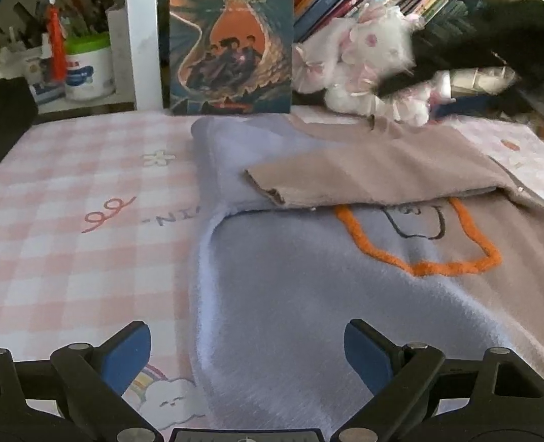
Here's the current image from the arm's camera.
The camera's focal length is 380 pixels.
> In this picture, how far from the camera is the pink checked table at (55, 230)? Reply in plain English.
The pink checked table at (55, 230) is at a depth of 11.3in.
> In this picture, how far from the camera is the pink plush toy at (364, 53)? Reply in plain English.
The pink plush toy at (364, 53) is at a depth of 18.6in.
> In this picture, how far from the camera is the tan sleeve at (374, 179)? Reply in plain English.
The tan sleeve at (374, 179) is at a depth of 14.0in.
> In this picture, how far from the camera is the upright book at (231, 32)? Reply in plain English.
The upright book at (231, 32) is at a depth of 17.6in.
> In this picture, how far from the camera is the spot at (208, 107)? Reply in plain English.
The spot at (208, 107) is at a depth of 19.2in.
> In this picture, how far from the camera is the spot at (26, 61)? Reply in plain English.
The spot at (26, 61) is at a depth of 20.8in.
